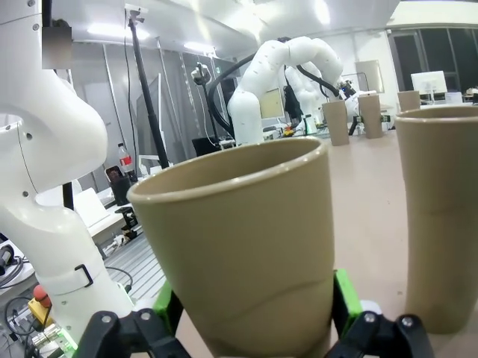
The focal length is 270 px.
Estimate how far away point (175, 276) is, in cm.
9.0
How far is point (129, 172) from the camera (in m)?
1.394
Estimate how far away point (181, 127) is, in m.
4.580
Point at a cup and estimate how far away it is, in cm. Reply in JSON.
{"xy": [236, 220], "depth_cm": 7.2}
